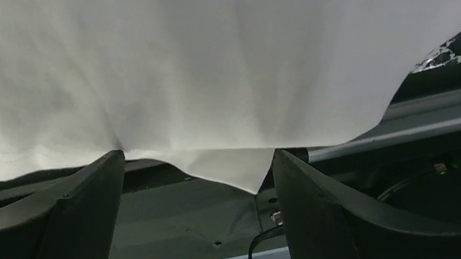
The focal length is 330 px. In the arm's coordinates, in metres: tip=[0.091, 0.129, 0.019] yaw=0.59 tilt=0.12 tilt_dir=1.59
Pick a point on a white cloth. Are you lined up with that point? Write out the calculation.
White cloth: at (203, 40)
Where the gripper would land: (196, 137)
Gap right in the picture ≈ 0.004 m
Gap up in the picture ≈ 0.053 m
Picture right, in the arm's axes = (cos(yaw), sin(yaw)) = (cos(0.59), sin(0.59)) = (0.831, 0.556)
Picture up, in the arm's axes = (-sin(yaw), cos(yaw)) = (-0.556, 0.831)
Move = gap right * picture right + gap up * picture up = 0.004 * (0.831, 0.556) + 0.053 * (-0.556, 0.831) = (-0.026, 0.046) m
Target = tip + move = (0.091, 0.129) + (-0.026, 0.046) = (0.065, 0.175) m
Distance to move = sqrt((-0.026)^2 + 0.046^2) = 0.053 m
Lined up (within 0.02 m)? 0.053 >= 0.02, so no
